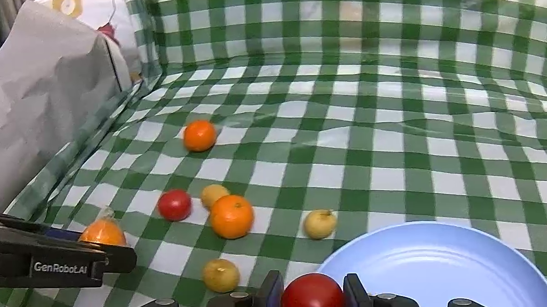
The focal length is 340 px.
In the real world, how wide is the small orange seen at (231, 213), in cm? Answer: 3.9 cm
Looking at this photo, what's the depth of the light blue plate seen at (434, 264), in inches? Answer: 10.2 in
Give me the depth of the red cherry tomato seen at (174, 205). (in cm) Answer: 30.4 cm
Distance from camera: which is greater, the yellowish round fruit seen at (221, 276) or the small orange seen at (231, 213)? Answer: The small orange
